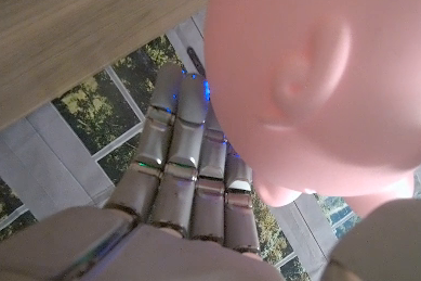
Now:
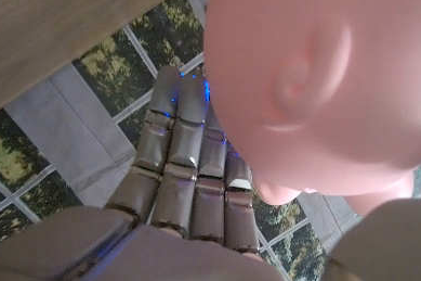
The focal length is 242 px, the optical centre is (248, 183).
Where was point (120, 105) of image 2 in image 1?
[101, 143]
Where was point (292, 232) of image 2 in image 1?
[280, 267]
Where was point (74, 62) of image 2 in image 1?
[53, 101]
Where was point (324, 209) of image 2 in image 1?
[310, 241]
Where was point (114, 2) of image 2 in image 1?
[95, 46]
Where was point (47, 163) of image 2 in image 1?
[19, 203]
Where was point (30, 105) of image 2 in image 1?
[5, 144]
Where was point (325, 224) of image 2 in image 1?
[312, 257]
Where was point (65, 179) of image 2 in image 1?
[39, 219]
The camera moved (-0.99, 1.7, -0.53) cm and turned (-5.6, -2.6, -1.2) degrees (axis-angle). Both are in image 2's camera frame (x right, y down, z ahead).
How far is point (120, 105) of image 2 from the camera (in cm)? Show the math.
Same point in image 1: (101, 143)
Lens distortion: small, but non-square pixels can throw off triangulation
Depth by eye: about 45.7 cm
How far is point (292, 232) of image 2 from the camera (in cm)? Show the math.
Same point in image 1: (280, 267)
Lens distortion: small, but non-square pixels can throw off triangulation
Depth by eye: about 58.4 cm
